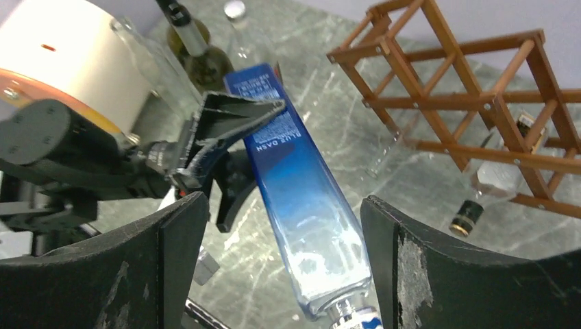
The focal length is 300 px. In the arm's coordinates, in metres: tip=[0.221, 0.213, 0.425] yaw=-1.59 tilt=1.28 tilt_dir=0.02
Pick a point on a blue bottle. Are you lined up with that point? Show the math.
Blue bottle: at (315, 225)
Where the gripper would land if it went straight down: (302, 231)
Gap right in the image ≈ 0.010 m
Gap up in the image ≈ 0.004 m
Image right, in the arm's axes = (cos(yaw), sin(yaw)) = (cos(-1.59), sin(-1.59)) = (-0.019, -1.000)
Image up, in the arm's axes = (-sin(yaw), cos(yaw)) = (1.000, -0.019)
Move = gap right · image right + gap up · image up = 0.010 · (-0.019, -1.000) + 0.004 · (1.000, -0.019) = (0.004, -0.010) m
New position = tip + move = (0.221, 0.213) + (0.004, -0.010) = (0.225, 0.203) m
Length of the move = √(0.004² + (-0.010)²) = 0.011 m
Lined up (within 0.02 m)? 0.011 < 0.02, so yes
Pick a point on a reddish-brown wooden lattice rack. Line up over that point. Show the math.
Reddish-brown wooden lattice rack: at (483, 103)
Where the gripper would land if it went straight down: (302, 231)
Gap right in the image ≈ 0.214 m
Gap up in the image ≈ 0.172 m
Image right, in the arm's axes = (cos(yaw), sin(yaw)) = (cos(-1.59), sin(-1.59)) = (-0.019, -1.000)
Image up, in the arm's axes = (-sin(yaw), cos(yaw)) = (1.000, -0.019)
Move = gap right · image right + gap up · image up = 0.214 · (-0.019, -1.000) + 0.172 · (1.000, -0.019) = (0.168, -0.217) m
New position = tip + move = (0.221, 0.213) + (0.168, -0.217) = (0.389, -0.004) m
Length of the move = √(0.168² + (-0.217)²) = 0.274 m
Lined up before the move (within 0.02 m)? 0.274 ≥ 0.02, so no
